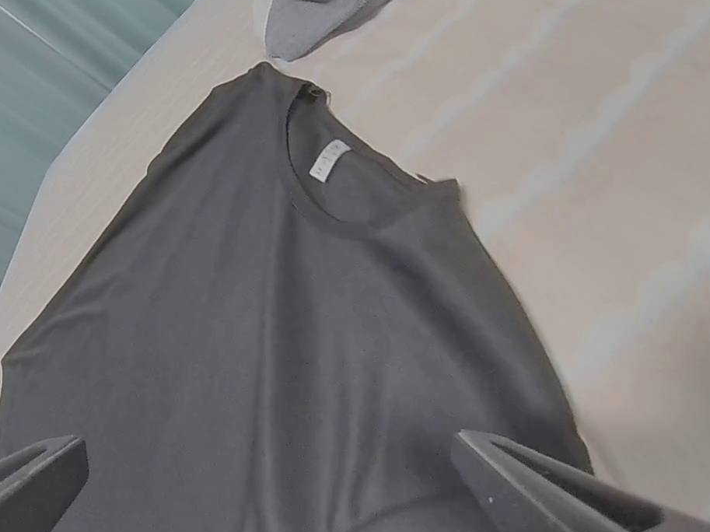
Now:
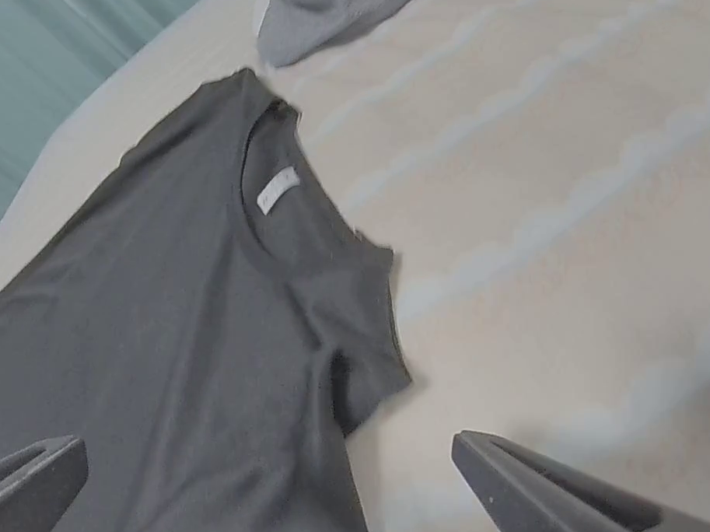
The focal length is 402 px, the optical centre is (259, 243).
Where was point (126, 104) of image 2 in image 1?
[129, 126]
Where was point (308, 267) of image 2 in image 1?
[383, 214]
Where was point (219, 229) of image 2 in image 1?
[278, 206]
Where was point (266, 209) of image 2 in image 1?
[323, 178]
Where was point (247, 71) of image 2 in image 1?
[264, 66]
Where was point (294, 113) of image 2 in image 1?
[323, 94]
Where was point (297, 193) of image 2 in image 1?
[351, 157]
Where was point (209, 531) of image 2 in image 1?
[351, 471]
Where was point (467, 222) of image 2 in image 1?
[519, 149]
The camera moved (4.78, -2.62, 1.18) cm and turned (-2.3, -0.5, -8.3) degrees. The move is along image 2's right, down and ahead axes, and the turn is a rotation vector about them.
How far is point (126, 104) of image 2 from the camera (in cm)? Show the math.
In image 1: (129, 126)
Lens distortion: too large to triangulate
Depth ≈ 77.0 cm
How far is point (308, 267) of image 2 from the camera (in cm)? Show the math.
In image 1: (383, 214)
Lens distortion: small
Without the rotation = (383, 214) rotated by (2.3, 0.5, 8.3) degrees = (391, 216)
Disparity in x = 391 - 308 = 83 px
Pixels from centre = 391 - 259 = 132 px
Depth = (focal length × move right - pixels from centre × move ahead) / disparity = (402 × 4.78 - 132 × 1.18) / 83 = (1921.56 - 155.76) / 83 = 1765.8 / 83 = 21.3 cm
